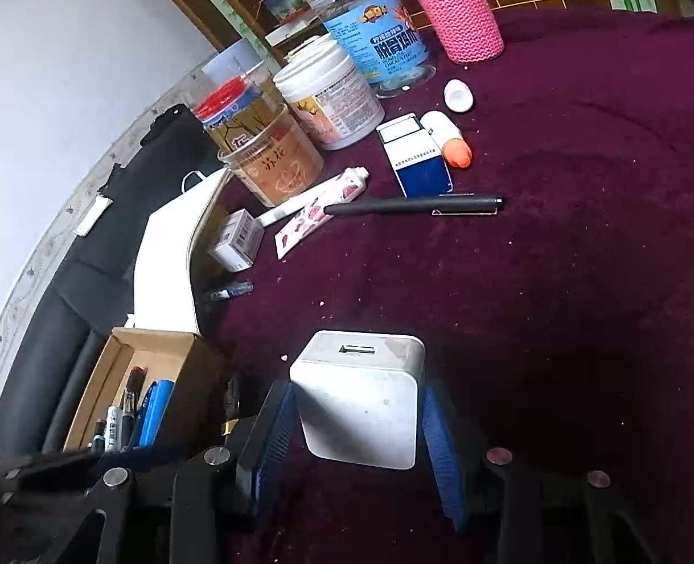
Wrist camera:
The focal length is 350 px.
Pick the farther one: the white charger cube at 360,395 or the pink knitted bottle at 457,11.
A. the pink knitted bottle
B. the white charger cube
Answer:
A.
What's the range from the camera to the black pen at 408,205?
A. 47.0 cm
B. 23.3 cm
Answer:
B.
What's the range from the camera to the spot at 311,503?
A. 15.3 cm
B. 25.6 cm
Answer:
A.
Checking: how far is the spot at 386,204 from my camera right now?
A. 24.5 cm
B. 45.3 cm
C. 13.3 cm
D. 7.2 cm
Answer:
A.
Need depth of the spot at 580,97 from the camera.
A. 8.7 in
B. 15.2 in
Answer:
A.
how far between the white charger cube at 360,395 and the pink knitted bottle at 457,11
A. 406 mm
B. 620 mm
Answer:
A.
